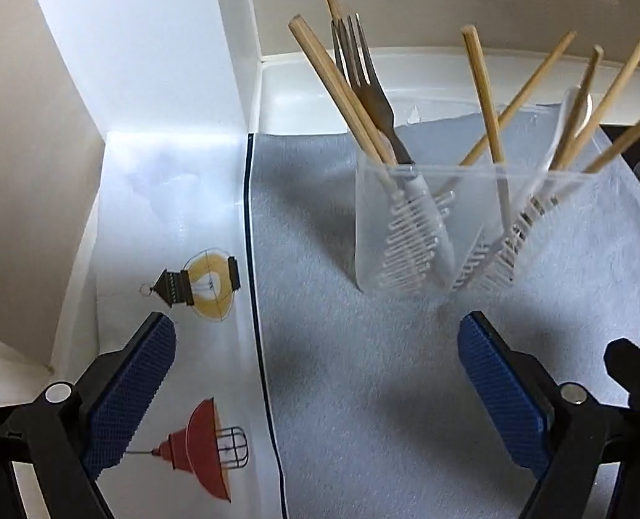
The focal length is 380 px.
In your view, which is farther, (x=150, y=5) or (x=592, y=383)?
(x=592, y=383)

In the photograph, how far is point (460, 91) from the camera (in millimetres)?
424

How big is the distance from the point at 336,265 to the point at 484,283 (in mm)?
122

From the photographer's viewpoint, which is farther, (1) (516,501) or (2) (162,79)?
(2) (162,79)

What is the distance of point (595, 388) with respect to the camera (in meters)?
0.236

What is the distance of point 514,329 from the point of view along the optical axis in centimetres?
27.4

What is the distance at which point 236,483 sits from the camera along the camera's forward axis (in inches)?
8.89

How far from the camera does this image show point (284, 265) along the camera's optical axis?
31.8 centimetres

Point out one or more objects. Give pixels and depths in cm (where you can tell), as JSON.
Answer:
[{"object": "clear holder", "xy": [416, 227]}, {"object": "fork", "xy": [369, 89], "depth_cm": 16.7}]

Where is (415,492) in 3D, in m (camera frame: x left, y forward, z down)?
(-0.064, 0.220, 0.162)

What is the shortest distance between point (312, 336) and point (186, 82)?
0.739ft

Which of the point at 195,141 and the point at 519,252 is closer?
the point at 519,252

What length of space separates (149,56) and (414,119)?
11.20 inches

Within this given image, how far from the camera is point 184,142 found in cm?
31.4

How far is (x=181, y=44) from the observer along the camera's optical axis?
0.784 feet

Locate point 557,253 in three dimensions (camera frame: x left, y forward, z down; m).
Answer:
(-0.218, 0.301, 0.001)

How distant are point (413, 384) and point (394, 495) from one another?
0.273 ft

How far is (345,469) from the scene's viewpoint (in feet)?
0.762
